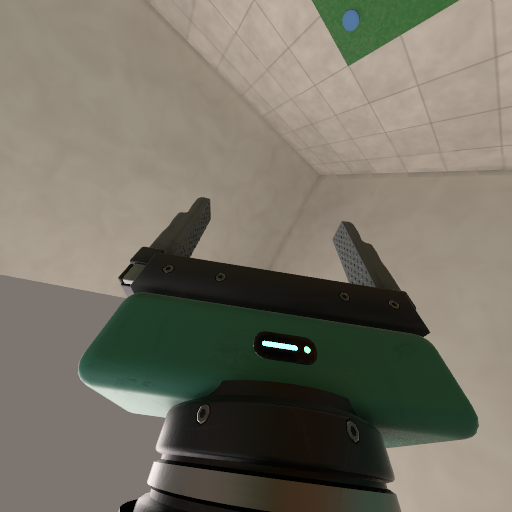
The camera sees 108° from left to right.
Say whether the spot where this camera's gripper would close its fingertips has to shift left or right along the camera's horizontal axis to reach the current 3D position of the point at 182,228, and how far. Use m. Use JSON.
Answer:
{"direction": "left", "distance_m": 0.062}

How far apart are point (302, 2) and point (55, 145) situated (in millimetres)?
2261

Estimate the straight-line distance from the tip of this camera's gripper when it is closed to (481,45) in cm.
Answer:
169.6

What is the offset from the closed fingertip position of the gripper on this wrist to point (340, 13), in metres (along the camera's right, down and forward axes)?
(0.475, -1.377, 0.916)

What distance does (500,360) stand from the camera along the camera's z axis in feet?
3.879

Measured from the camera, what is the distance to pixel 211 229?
8.567 ft

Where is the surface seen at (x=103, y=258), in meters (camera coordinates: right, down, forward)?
(-1.781, 0.029, 2.165)

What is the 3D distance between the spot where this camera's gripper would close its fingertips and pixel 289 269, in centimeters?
280.9

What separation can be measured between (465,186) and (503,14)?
1.172 metres

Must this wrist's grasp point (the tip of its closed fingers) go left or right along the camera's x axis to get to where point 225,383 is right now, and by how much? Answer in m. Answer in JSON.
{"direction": "left", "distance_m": 0.023}

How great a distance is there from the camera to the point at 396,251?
1.848 metres

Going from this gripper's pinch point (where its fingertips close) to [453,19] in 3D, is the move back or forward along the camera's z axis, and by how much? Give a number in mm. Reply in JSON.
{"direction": "forward", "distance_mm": 735}

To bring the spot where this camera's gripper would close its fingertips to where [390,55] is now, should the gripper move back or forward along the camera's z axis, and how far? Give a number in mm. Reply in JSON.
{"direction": "forward", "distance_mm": 987}

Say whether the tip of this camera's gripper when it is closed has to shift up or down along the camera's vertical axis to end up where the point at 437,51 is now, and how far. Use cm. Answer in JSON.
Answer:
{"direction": "up", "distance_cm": 110.2}

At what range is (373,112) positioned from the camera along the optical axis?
5.129ft

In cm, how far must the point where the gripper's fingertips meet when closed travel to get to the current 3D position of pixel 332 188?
303.7

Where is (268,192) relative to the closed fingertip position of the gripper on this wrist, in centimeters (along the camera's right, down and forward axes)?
(17.3, -92.8, 264.1)

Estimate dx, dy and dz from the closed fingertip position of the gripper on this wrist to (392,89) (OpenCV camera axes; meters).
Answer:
(0.958, -1.157, 1.162)

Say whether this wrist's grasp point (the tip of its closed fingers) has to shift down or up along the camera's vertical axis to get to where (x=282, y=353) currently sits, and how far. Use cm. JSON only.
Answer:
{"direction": "down", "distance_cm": 6.0}

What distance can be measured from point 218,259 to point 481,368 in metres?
2.694
